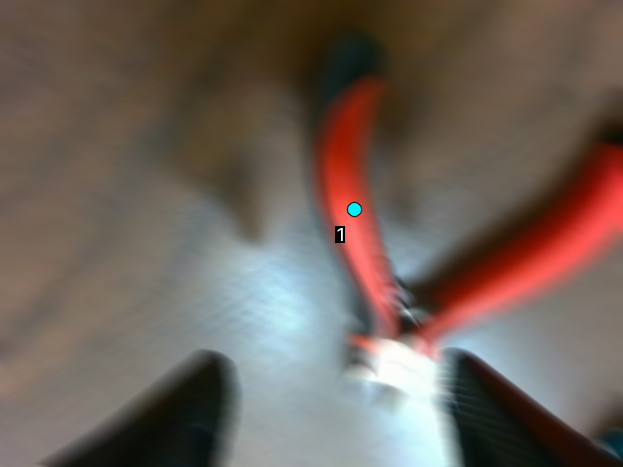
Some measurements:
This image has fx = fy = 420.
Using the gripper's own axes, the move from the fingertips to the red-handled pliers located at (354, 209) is 0.006 m to the right, 0.035 m up and 0.021 m forward.
